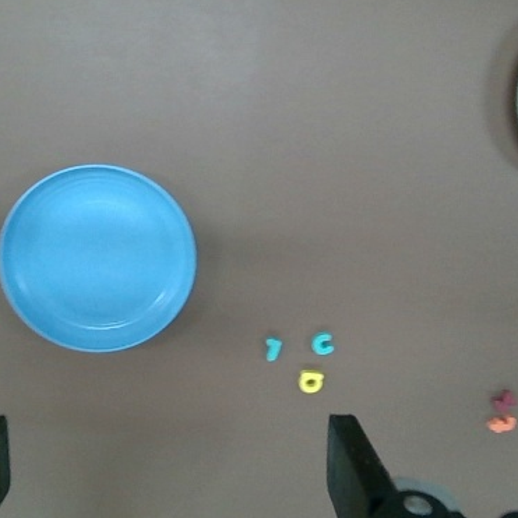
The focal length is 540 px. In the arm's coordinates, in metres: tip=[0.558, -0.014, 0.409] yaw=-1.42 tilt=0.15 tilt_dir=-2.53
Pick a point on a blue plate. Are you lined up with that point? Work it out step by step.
Blue plate: at (95, 245)
Going straight down, the gripper lands at: (167, 200)
Gap right in the image ≈ -0.077 m
Gap up in the image ≈ -0.049 m
Image right, in the arm's axes = (cos(yaw), sin(yaw)) = (cos(-1.42), sin(-1.42)) = (0.150, -0.989)
Image up, in the arm's axes = (-sin(yaw), cos(yaw)) = (0.989, 0.150)
Move = gap right · image right + gap up · image up = -0.077 · (0.150, -0.989) + (-0.049) · (0.989, 0.150) = (-0.060, 0.069) m
Goal = tip + move = (0.558, -0.014) + (-0.060, 0.069) = (0.498, 0.055) m
Length of the move = √((-0.060)² + 0.069²) = 0.091 m
Lined up (within 0.02 m)? 0.091 ≥ 0.02, so no
